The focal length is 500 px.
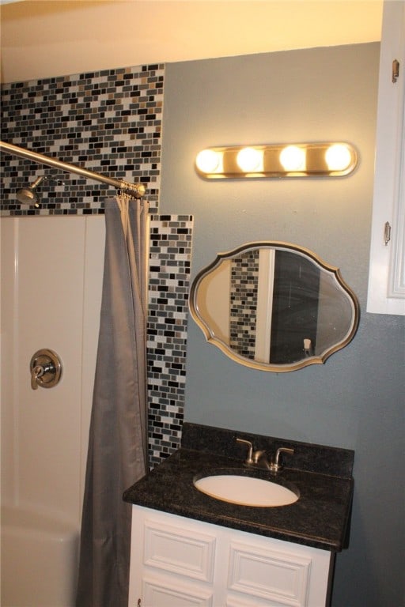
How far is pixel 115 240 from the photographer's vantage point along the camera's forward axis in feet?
6.18

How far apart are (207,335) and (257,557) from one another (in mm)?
838

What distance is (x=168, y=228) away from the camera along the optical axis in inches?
82.5

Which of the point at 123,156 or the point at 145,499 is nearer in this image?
the point at 145,499

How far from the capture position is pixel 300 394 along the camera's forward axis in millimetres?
1928

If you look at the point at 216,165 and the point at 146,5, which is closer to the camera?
the point at 146,5

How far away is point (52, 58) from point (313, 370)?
1655 millimetres

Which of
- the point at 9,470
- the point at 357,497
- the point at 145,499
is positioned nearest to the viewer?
the point at 145,499

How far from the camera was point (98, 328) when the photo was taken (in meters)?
2.26

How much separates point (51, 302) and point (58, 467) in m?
0.78

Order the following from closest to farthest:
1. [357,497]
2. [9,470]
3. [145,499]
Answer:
[145,499] < [357,497] < [9,470]

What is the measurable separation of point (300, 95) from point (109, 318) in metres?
1.10

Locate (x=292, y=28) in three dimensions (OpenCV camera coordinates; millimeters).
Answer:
(310, -949, 1733)

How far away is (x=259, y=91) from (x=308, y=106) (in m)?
0.20

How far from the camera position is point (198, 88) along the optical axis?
2027mm

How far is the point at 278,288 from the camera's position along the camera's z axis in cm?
194

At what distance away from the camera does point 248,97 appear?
196 cm

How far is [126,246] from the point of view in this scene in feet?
6.21

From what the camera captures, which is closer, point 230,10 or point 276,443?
point 230,10

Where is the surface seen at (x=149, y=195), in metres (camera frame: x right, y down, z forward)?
(-0.22, -0.46, 2.12)

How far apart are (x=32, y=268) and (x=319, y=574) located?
1.74m

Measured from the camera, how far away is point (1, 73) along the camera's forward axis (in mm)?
2293

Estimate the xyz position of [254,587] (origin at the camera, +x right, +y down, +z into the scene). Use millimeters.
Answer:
(155, 851, 1503)
